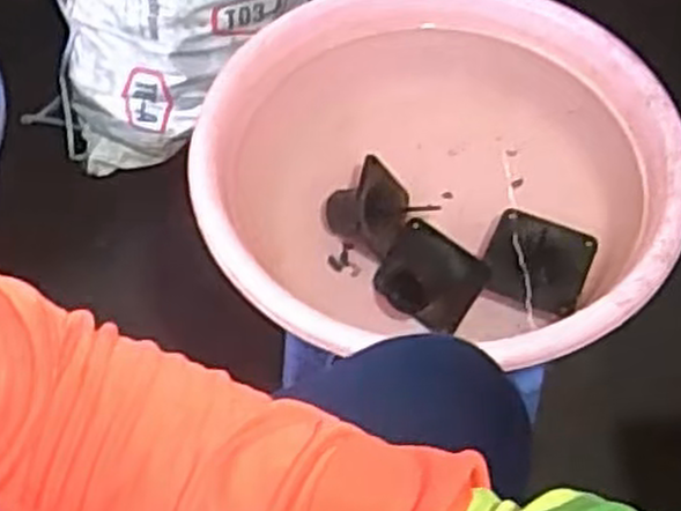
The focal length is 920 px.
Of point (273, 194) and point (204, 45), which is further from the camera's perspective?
point (204, 45)

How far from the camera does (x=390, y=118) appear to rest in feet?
3.02

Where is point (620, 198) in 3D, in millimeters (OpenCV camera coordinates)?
(259, -53, 839)

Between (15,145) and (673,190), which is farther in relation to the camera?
(15,145)

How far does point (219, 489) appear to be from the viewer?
0.33 m

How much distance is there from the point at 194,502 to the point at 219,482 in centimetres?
1.1

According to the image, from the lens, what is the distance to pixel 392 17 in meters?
0.93

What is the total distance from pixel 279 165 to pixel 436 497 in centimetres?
58.6

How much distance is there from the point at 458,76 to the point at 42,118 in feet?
2.82

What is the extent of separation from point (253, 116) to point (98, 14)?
569 mm

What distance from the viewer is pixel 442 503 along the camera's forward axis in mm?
303

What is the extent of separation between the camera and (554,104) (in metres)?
0.89

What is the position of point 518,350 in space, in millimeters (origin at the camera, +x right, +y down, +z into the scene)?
(136, 73, 693)

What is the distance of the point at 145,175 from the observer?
58.05 inches

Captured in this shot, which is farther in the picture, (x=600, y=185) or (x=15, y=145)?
(x=15, y=145)

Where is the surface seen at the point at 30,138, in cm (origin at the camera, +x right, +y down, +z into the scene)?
(-50.9, -19.3, 152.9)

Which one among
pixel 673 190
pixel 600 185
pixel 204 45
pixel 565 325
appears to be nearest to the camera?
pixel 565 325

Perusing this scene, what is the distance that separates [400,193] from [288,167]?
108mm

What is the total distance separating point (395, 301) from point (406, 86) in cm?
24.7

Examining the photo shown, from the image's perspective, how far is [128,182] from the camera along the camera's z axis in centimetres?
148.1

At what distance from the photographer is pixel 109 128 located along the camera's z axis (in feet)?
4.79

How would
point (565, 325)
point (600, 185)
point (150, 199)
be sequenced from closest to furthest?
point (565, 325)
point (600, 185)
point (150, 199)

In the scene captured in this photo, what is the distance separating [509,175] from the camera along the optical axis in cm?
90.3
